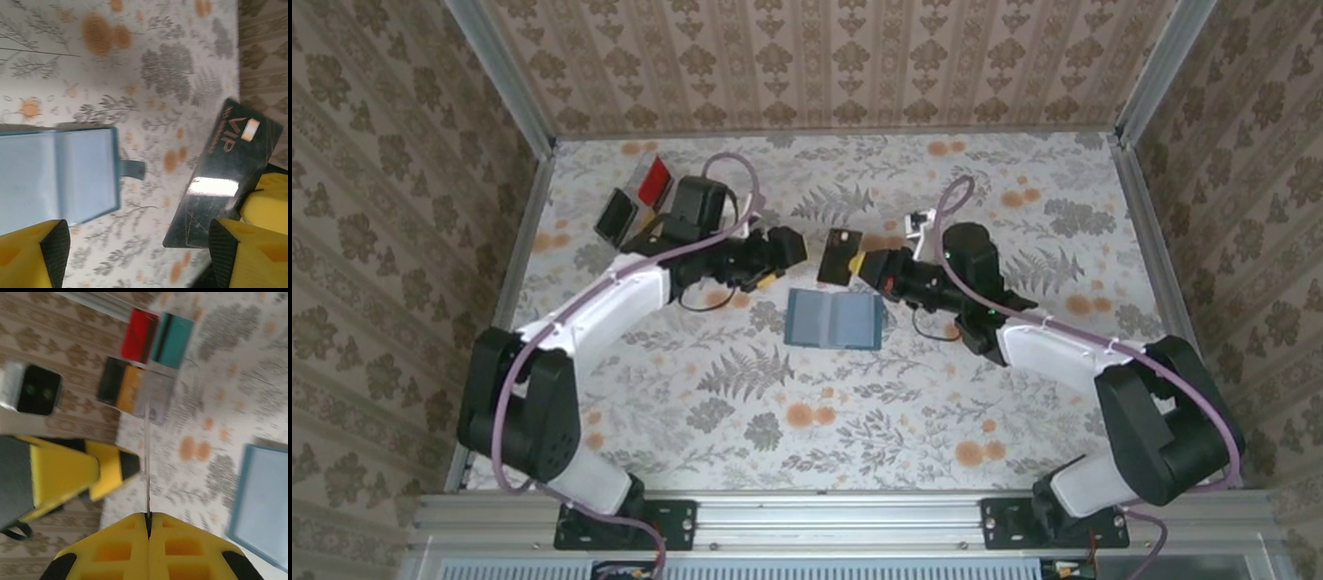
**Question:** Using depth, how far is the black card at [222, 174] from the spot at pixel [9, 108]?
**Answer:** 17.7 centimeters

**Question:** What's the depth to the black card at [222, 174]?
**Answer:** 12.9 centimeters

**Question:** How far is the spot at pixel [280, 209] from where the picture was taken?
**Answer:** 13.9 centimeters

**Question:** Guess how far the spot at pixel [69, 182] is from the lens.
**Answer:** 23.2 centimeters

